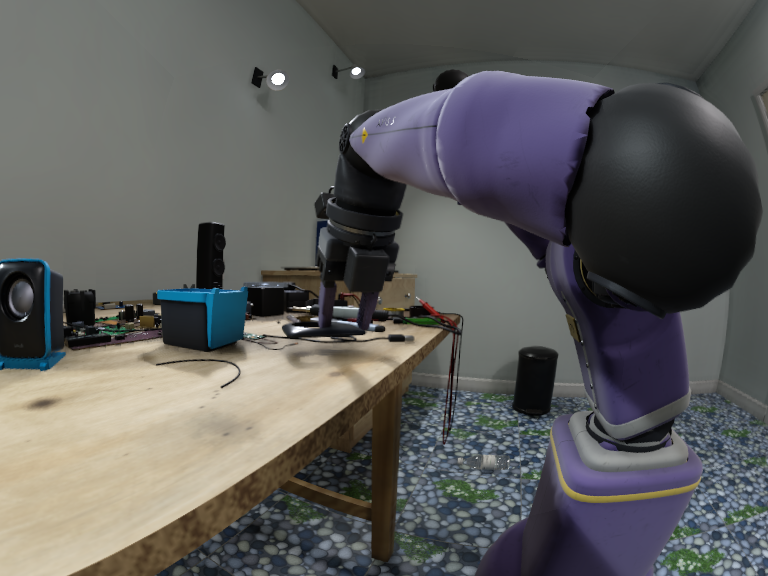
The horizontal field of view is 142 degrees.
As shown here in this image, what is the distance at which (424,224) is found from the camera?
213.0cm

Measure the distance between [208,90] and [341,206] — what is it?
121.4cm

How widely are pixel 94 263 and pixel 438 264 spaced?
191.7 centimetres

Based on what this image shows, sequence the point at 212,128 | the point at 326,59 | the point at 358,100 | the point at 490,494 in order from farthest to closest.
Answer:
the point at 358,100 → the point at 326,59 → the point at 212,128 → the point at 490,494

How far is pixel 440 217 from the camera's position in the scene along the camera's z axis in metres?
2.09

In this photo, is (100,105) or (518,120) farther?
(100,105)

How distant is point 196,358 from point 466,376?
6.621ft

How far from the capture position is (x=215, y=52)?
91.7cm

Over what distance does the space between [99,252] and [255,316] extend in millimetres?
634

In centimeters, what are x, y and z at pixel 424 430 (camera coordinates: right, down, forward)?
(20.8, 73.1, 147.3)

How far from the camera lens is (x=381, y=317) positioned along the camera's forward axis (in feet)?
1.64

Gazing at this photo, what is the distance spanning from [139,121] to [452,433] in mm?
1884

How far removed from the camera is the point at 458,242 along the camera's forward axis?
2.05 meters

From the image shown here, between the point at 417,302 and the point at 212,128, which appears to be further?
the point at 417,302

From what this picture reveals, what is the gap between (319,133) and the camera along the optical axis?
5.700 ft

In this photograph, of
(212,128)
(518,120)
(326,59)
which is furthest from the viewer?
(326,59)

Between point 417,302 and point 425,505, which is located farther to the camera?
point 417,302

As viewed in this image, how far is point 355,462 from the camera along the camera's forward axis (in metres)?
1.17

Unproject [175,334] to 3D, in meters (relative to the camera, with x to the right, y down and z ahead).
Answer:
(-0.228, 0.051, 0.284)

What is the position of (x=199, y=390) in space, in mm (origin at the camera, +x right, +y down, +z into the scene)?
(-128, 71, 182)

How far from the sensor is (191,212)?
0.98m

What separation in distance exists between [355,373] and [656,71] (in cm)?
303.2

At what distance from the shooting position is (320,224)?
176.5 cm
